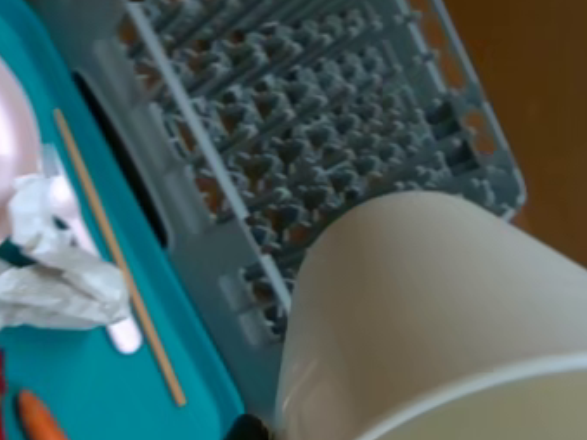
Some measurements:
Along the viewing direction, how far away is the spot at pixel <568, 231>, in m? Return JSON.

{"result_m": 0.99}

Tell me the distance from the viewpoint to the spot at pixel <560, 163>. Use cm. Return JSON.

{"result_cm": 96}

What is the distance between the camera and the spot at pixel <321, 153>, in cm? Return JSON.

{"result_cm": 60}

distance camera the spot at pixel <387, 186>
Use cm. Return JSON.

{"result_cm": 66}

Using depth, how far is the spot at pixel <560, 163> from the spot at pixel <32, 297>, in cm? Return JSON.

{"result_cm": 89}

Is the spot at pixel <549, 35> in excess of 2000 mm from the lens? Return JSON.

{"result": false}

